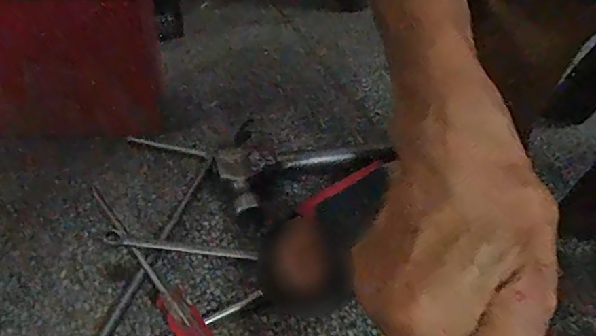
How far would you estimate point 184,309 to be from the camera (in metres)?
0.327

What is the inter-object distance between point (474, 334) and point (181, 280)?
0.861 ft

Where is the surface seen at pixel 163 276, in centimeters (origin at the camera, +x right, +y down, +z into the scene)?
(-11.2, 9.0, 37.5)

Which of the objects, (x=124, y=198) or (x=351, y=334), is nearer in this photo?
(x=351, y=334)

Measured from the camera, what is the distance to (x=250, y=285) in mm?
370

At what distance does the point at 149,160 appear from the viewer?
47.7 cm

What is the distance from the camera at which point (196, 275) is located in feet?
1.245

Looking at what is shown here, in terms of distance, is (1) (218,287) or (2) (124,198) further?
(2) (124,198)

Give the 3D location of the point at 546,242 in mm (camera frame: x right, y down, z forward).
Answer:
(91, 28, 179)

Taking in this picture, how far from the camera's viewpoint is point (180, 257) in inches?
15.26

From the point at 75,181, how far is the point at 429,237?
0.373 meters

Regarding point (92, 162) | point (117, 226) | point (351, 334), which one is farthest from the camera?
point (92, 162)

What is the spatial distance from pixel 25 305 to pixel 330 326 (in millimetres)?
240

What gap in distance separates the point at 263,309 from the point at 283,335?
0.025 metres

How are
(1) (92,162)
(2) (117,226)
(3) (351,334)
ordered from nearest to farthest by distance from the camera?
(3) (351,334) → (2) (117,226) → (1) (92,162)

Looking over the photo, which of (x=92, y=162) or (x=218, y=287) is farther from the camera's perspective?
(x=92, y=162)

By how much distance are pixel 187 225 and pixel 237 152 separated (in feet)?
0.276

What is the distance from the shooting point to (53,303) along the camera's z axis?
13.81 inches

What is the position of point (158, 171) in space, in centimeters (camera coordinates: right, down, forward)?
(-14.5, 0.4, 47.0)

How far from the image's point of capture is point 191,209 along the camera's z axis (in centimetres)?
42.7

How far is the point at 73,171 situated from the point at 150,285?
0.166 meters

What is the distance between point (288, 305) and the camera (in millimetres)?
363

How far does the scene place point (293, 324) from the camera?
355 millimetres
